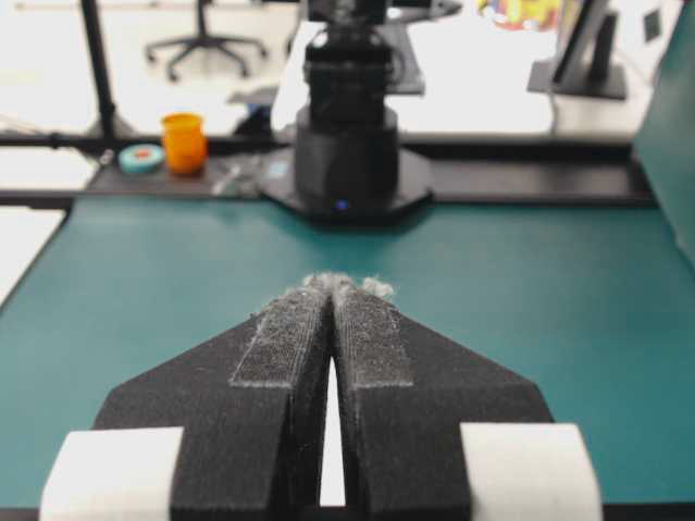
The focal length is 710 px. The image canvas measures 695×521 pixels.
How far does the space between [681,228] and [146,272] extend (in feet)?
1.77

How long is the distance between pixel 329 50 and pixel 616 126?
0.58 m

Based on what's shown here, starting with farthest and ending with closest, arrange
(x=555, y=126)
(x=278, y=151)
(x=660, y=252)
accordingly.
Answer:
(x=555, y=126), (x=278, y=151), (x=660, y=252)

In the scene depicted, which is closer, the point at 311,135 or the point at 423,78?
the point at 311,135

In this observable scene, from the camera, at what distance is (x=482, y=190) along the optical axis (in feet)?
2.75

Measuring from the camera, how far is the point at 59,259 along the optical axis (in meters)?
0.68

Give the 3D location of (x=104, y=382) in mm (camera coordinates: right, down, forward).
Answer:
(-184, 92, 533)

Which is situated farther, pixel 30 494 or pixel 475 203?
pixel 475 203

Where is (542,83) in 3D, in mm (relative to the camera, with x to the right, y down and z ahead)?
(345, -315, 1260)

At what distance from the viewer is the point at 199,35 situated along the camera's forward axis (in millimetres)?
3140

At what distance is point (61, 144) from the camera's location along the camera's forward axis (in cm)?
94.3

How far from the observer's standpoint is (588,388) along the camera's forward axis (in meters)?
0.54

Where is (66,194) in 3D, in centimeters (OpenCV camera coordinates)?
(-31.3, -7.4, 78.8)

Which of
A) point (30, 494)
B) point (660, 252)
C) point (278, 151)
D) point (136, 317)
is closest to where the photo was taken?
point (30, 494)

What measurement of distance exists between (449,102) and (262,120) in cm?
33.2

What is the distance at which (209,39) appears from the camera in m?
3.15

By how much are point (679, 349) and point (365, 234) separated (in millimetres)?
313

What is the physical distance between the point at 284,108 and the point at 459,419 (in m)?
0.99

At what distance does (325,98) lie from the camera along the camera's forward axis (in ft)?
2.41

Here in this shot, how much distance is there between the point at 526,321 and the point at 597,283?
10.3cm

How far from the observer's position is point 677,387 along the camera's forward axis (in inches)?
21.62

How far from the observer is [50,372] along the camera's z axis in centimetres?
54.1
